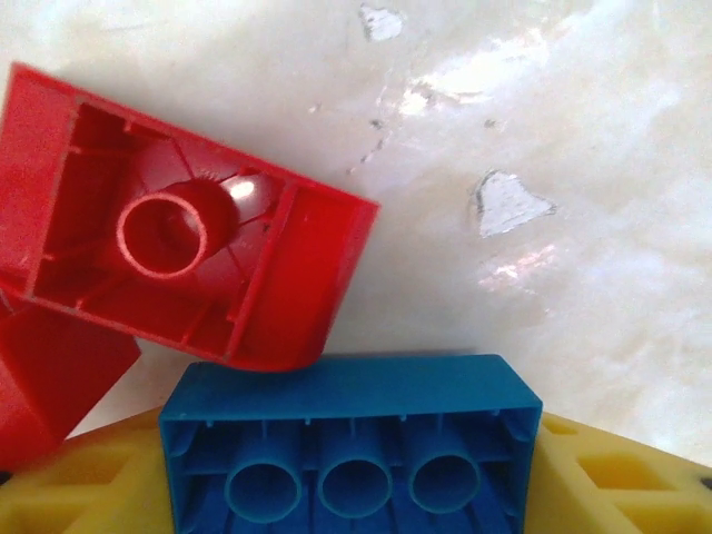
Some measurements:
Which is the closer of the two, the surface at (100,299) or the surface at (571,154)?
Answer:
the surface at (100,299)
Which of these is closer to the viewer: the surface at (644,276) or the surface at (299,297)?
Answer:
the surface at (299,297)
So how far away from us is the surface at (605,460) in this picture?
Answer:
6.9 cm
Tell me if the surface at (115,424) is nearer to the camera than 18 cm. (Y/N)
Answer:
Y
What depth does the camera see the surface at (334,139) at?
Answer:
8.3 cm
